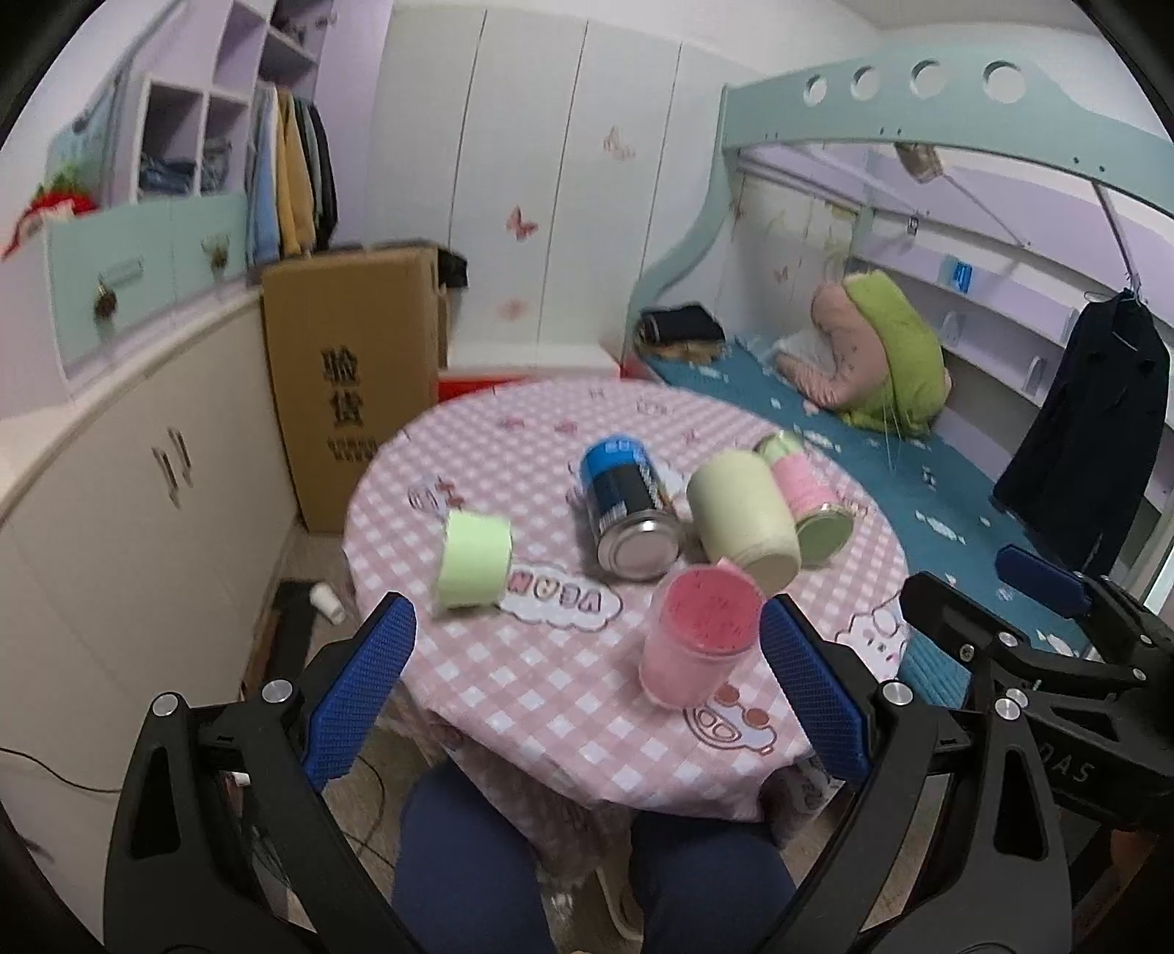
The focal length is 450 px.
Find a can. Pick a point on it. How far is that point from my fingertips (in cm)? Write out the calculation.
Where the fingertips would meet: at (587, 589), depth ≈ 13.1 cm
Can: at (629, 508), depth ≈ 30.5 cm
Ahead = object depth - fingertip depth = 30.5 - 13.1 = 17.4 cm
Right of the fingertips ≈ 2.9 cm
Down from the fingertips ≈ -1.0 cm
Distance = sqrt(ahead^2 + right^2 + down^2) = sqrt(17.4^2 + 2.9^2 + (-1.0)^2) = 17.7 cm
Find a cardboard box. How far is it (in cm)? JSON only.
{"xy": [352, 326], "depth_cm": 95.2}
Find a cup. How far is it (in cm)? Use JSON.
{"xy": [706, 610], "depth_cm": 22.8}
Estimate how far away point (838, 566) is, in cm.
36.4
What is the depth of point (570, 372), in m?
1.599
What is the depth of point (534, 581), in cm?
32.1
